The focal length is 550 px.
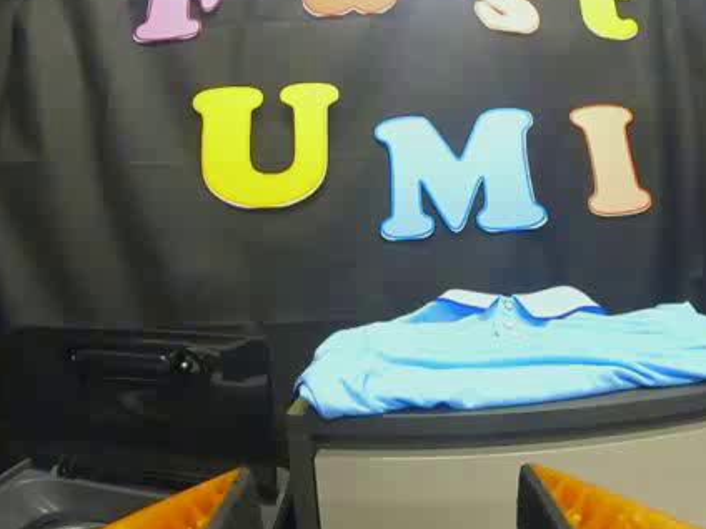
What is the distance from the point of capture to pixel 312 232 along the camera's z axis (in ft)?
3.820

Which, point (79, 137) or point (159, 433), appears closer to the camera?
point (159, 433)

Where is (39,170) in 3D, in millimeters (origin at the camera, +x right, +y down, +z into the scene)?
(-686, -226, 1029)

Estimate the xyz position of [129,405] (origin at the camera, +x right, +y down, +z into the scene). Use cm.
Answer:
(-27.5, 19.6, 60.7)

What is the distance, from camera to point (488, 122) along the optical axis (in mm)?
1141

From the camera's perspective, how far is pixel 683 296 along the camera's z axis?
1.077 meters

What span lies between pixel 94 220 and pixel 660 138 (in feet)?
4.255

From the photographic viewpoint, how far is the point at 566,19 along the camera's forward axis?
1.166 metres

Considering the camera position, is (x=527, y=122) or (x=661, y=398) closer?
(x=661, y=398)

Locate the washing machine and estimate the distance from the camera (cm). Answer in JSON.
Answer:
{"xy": [25, 519], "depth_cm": 52.8}

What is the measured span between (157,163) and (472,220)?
0.701 meters

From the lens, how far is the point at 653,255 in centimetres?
109.4

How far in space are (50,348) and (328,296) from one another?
642 mm

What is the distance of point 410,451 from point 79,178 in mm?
1025

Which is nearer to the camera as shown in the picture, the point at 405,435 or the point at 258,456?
the point at 405,435

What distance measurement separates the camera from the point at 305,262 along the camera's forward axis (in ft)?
3.803

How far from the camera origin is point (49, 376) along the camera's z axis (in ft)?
1.984

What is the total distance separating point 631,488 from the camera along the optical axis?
1.062ft

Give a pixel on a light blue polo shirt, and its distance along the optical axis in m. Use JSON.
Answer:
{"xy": [550, 353], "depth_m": 0.387}
